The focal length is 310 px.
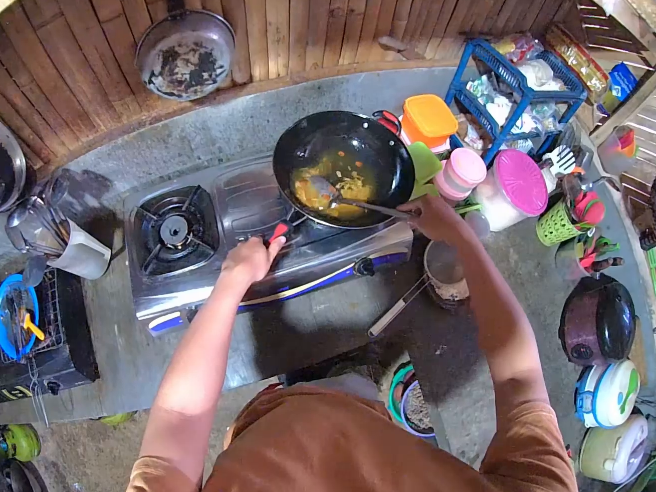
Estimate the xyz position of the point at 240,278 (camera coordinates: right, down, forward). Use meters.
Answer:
(-0.133, 0.050, 0.455)

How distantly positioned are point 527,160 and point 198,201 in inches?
38.28

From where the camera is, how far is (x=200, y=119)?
2.140 feet

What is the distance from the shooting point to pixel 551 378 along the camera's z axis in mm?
801

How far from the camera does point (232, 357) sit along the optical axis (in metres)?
0.72

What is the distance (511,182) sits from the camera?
0.75 m

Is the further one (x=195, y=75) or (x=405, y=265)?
(x=405, y=265)

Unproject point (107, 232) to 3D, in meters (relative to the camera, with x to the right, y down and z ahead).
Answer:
(-0.670, -0.046, 0.766)

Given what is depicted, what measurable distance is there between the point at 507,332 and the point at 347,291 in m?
0.48

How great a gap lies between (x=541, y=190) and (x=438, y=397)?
68.9cm

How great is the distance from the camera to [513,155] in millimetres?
790

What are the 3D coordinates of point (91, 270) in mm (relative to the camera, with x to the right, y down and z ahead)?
(-647, 63, 664)

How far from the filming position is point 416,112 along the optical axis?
2.675 feet

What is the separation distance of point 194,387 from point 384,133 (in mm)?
677

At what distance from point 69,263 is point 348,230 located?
71.4 cm

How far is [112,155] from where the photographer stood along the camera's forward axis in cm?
60.6

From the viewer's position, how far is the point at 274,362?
2.425ft

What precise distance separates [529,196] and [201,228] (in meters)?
0.91

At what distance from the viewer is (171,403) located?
30.1 centimetres

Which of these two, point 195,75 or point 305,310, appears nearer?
point 195,75
